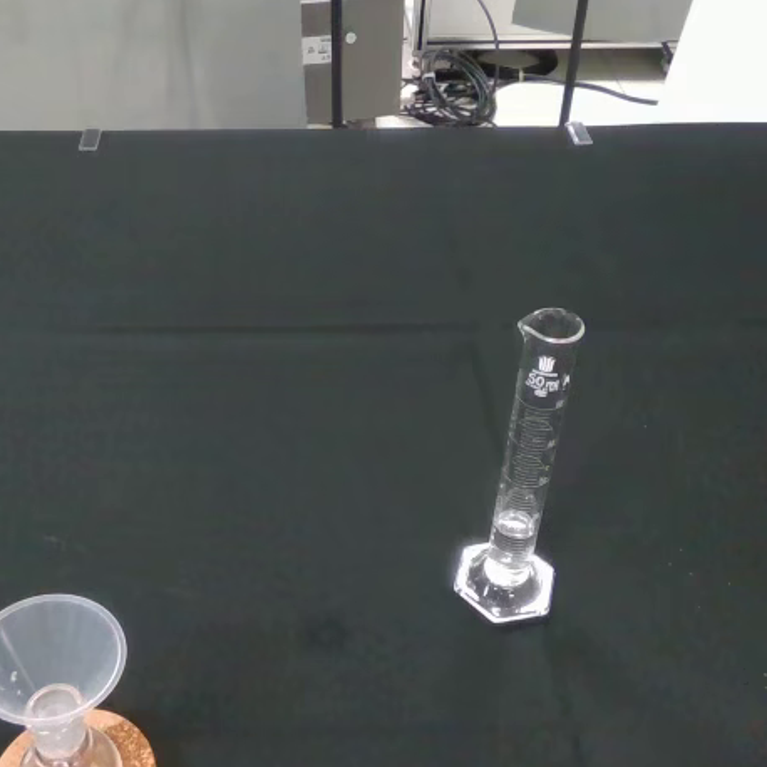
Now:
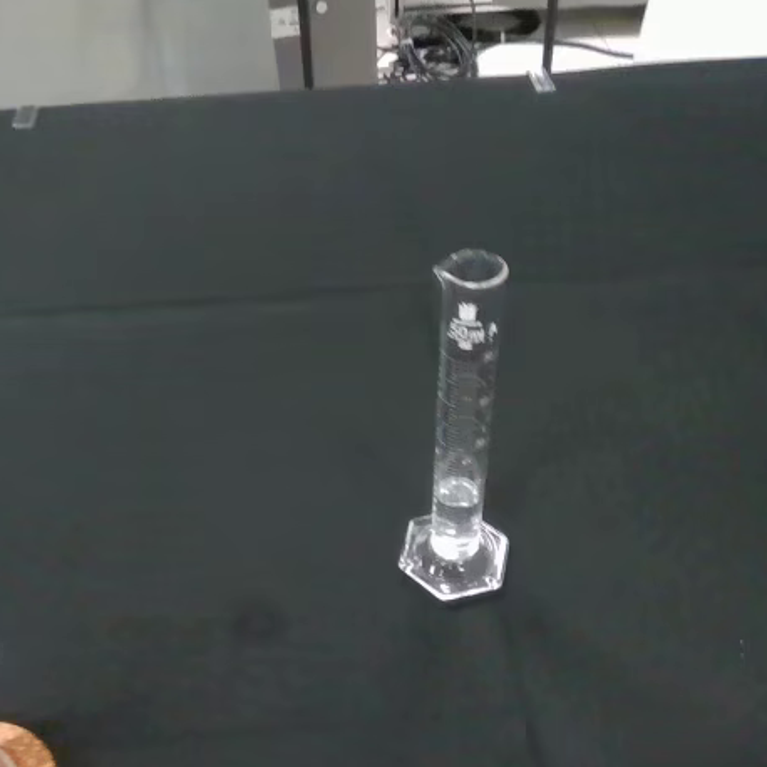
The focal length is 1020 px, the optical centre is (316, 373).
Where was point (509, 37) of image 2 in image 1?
[528, 76]
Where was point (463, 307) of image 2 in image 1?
[542, 359]
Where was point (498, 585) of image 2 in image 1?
[544, 612]
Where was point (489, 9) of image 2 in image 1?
[511, 47]
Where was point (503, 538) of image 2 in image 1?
[550, 569]
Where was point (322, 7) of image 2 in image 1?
[351, 38]
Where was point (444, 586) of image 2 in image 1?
[495, 610]
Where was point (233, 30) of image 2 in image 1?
[265, 55]
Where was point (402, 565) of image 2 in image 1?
[457, 588]
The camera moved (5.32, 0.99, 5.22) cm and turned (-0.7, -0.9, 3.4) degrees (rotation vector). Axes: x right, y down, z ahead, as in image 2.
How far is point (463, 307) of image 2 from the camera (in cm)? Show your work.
Same point in image 1: (542, 359)
Lens distortion: small
Corrected for the turn = (542, 359) rotated by (0.7, 0.9, -3.4) degrees = (557, 333)
Parallax in x = 557 - 463 = 94 px
Pixels from centre = 557 - 316 = 241 px
Depth = (focal length * move right - pixels from centre * move ahead) / parallax = (1020 * 5.32 - 241 * 5.22) / 94 = (5426.4 - 1258.02) / 94 = 4168.38 / 94 = 44.3 cm
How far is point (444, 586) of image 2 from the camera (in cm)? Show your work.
Same point in image 1: (495, 610)
Lens distortion: small
Corrected for the turn = (495, 610) rotated by (0.7, 0.9, -3.4) degrees = (524, 586)
Parallax in x = 524 - 444 = 80 px
Pixels from centre = 524 - 316 = 208 px
Depth = (focal length * move right - pixels from centre * move ahead) / parallax = (1020 * 5.32 - 208 * 5.22) / 80 = (5426.4 - 1085.76) / 80 = 4340.64 / 80 = 54.3 cm
